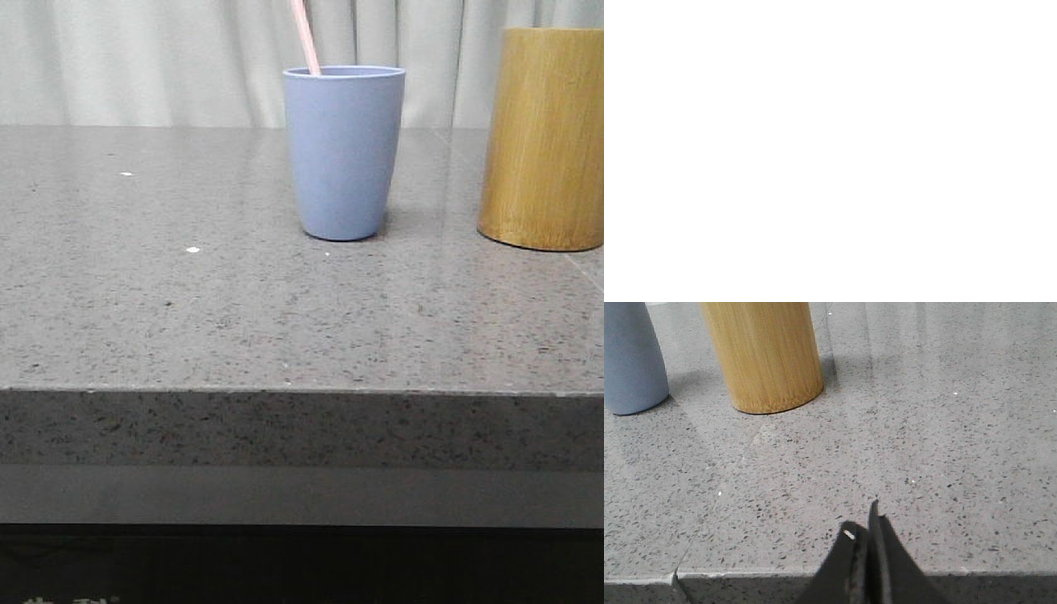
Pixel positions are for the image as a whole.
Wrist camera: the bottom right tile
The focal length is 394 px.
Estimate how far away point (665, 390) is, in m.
0.37
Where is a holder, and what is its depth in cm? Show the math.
Pixel: (758, 331)
Edges: (712, 339), (811, 319)
Apparent size = √((811 - 712)² + (339 - 319)²) = 101 px
Real size ≈ 7.7 cm
Depth = focal length · real size / apparent size = 394 · 7.7 / 101 = 30.0 cm
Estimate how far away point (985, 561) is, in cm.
17.1
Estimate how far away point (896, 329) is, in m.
0.45
